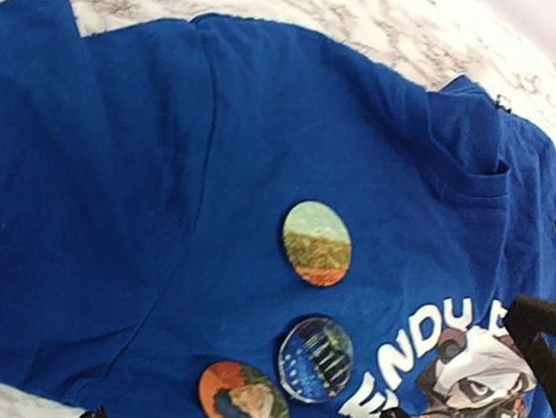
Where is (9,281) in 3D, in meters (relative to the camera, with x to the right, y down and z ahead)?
(-0.105, 0.029, 0.141)

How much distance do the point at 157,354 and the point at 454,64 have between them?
0.340 metres

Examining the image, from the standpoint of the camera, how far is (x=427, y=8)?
1.174 feet

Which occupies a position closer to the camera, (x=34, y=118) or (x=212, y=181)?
(x=34, y=118)

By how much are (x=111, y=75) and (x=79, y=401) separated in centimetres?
14.3

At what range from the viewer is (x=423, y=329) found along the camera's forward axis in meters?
0.238

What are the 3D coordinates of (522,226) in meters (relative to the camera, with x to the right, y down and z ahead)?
(0.210, 0.014, 0.323)

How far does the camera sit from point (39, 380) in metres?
0.137

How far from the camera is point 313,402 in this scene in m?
0.190

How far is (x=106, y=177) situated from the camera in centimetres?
17.0

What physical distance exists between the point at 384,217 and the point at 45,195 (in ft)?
0.591

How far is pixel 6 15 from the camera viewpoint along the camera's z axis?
6.06 inches

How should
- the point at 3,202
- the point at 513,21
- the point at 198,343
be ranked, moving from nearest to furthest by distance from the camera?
the point at 3,202 → the point at 198,343 → the point at 513,21

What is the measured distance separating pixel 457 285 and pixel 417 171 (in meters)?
0.080

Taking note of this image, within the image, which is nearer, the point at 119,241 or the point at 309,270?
the point at 119,241

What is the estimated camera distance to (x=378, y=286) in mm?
228

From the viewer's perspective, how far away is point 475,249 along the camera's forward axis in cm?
28.0

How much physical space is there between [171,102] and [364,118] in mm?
123

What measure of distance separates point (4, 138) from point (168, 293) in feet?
0.322

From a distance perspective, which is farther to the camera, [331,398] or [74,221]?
[331,398]

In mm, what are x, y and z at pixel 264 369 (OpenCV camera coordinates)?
(-6, 73, 185)

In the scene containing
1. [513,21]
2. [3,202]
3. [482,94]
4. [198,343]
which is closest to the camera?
[3,202]

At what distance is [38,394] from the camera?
0.135 meters
